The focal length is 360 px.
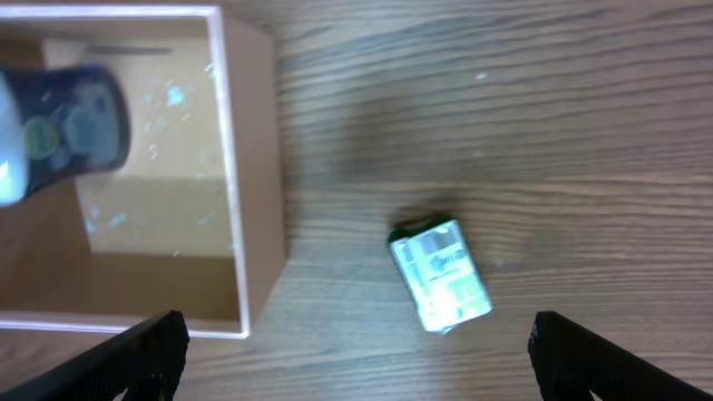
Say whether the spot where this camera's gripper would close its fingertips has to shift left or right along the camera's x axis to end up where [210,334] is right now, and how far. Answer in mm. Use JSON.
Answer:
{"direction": "left", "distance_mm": 89}

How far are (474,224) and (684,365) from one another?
24.1 centimetres

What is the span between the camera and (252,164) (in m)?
0.225

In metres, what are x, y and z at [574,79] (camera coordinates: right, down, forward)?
(0.160, -0.086, 0.259)

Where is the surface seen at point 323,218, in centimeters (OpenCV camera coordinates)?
(-2.5, 1.7, 30.8)

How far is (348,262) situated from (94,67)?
253 mm

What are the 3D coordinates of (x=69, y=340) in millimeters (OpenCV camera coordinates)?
(-294, 146, 370)

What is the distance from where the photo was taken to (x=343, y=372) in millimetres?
355

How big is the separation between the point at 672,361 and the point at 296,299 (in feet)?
1.134

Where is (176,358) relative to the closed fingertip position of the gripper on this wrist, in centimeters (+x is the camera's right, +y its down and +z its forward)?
(-4.5, 0.6, -0.3)

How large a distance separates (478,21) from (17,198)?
0.317 m

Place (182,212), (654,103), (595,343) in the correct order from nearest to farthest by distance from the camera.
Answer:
(595,343)
(654,103)
(182,212)

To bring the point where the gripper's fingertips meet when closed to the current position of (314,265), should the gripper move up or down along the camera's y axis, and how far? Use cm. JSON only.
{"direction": "down", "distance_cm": 2.5}

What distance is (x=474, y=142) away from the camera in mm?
279

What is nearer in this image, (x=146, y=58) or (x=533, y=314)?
(x=146, y=58)

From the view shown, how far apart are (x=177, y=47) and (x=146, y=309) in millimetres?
193

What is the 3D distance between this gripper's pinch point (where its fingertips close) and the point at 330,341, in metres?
0.271

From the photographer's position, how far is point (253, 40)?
0.739 ft

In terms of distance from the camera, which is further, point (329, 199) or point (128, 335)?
point (329, 199)

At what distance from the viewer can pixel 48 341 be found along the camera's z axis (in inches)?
14.71

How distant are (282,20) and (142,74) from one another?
0.392 ft

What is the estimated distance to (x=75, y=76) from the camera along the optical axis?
0.252 m

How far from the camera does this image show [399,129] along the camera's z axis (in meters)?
0.280

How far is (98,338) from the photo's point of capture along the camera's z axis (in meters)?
0.366

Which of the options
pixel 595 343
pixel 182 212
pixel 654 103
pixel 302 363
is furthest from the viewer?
pixel 302 363

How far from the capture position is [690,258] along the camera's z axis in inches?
11.58
